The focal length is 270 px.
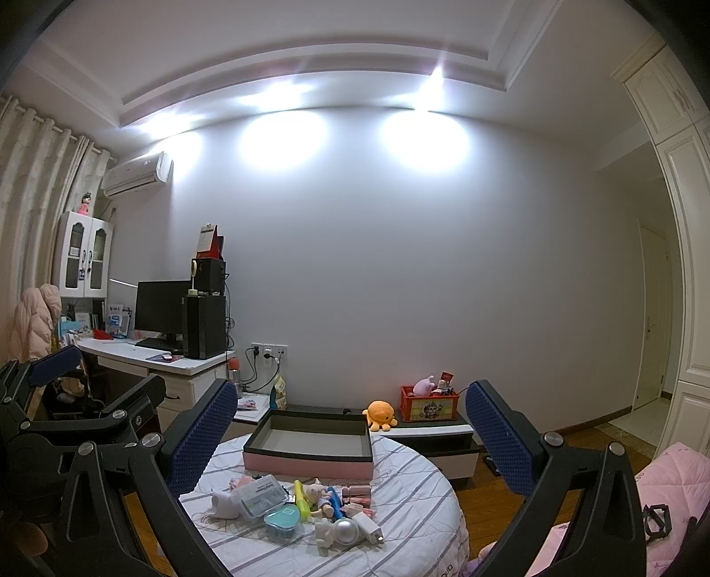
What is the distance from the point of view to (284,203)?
67.20 inches

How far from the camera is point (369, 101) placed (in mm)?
1636

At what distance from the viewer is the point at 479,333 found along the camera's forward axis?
65.40 inches

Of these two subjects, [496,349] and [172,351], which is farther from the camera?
[496,349]

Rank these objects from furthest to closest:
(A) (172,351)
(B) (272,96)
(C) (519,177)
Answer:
(C) (519,177)
(B) (272,96)
(A) (172,351)

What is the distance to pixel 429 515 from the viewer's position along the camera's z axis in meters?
0.361

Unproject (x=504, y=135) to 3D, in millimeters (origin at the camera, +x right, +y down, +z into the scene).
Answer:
(1267, -1381, 1655)

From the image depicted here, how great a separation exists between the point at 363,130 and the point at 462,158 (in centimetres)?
75.1

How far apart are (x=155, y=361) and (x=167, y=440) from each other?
154.2 cm

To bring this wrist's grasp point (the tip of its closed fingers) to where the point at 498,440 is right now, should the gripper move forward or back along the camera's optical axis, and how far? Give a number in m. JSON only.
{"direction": "back", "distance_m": 0.048}

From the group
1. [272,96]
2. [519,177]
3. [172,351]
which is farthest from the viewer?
[519,177]

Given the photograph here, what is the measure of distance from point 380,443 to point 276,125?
7.030ft

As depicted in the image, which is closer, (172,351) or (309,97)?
(172,351)

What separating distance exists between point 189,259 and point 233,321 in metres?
0.590

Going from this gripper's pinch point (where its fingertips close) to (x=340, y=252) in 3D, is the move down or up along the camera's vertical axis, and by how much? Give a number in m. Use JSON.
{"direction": "up", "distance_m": 0.360}

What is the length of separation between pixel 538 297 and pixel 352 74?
201.1 cm

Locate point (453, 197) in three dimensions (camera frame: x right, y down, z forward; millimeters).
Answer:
(704, -726, 1669)

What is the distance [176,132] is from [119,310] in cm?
166.1

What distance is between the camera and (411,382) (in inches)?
65.97

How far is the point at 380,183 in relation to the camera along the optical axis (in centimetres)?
168.6

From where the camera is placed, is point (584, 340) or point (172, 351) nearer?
point (172, 351)

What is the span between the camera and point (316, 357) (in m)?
1.694

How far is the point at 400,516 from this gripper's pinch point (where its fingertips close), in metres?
0.420

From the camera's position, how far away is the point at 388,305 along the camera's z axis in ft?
5.512

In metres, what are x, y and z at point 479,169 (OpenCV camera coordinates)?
(0.952, -0.989, 1.663)

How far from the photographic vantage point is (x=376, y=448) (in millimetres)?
634

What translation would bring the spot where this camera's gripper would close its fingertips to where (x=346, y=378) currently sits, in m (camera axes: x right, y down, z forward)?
(-0.022, 0.428, 1.558)
